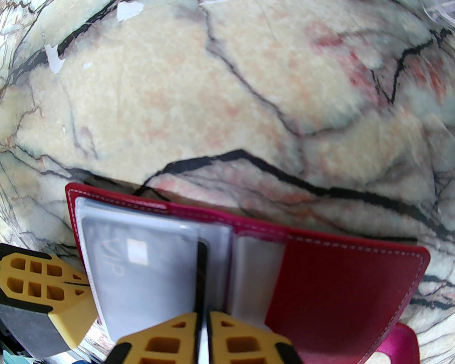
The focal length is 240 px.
(1) Is the grey credit card marked VIP at (142, 270) positioned more than 5 cm off the gripper's forward line of sight? (yes/no)
Solution: no
(2) Would moving the gripper to the right take it away from the card holder at (338, 284)? (yes/no)
Solution: no
(3) In the photo, does the card holder at (338, 284) lie right or left of the thin credit card at (201, 270)?
Solution: right
